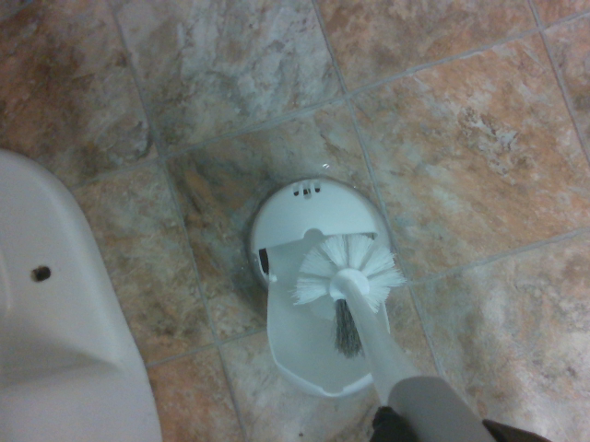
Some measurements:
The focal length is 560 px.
Estimate how far from the lens the point at column 1, row 341 is.

54.1 cm

Depth reading at the point at column 238, row 390?

54.3 cm

What's the range from the camera to the point at column 268, row 72?

55.5 cm

